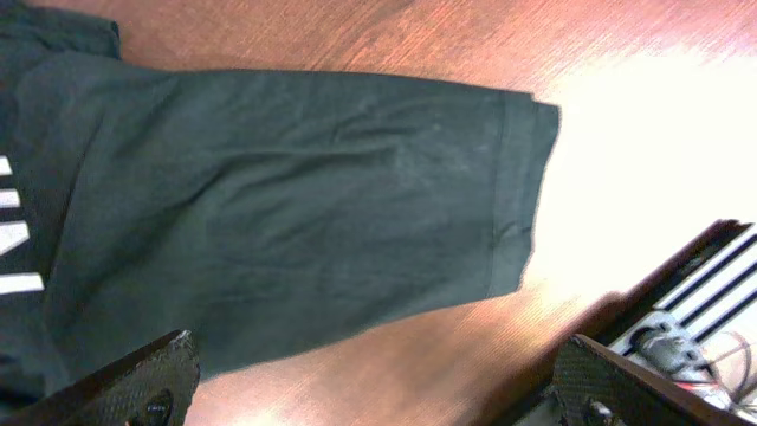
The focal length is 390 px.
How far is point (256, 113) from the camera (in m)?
0.325
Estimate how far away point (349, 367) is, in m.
0.358
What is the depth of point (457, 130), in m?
0.318
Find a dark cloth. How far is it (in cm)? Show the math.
Position in the image: (269, 208)
Edges: (223, 371), (277, 71)
Span in the image = sqrt((277 - 223)^2 + (371 - 71)^2) = 305 px
True span ≈ 27.4 cm
Depth = focal length * true span / span in the image = 390 * 27.4 / 305 = 35.0 cm
